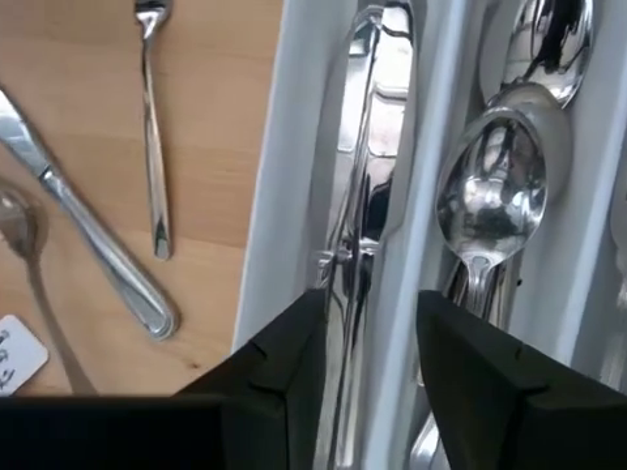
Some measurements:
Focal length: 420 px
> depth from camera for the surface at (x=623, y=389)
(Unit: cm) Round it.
approximately 17 centimeters
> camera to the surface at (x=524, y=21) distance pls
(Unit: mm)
approximately 153 millimeters
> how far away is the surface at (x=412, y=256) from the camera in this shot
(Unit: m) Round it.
approximately 0.16 meters
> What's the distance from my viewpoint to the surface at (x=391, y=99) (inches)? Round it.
approximately 7 inches
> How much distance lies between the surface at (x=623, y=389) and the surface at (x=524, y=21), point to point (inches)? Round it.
approximately 6 inches
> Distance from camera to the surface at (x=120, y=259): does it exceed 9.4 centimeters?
yes
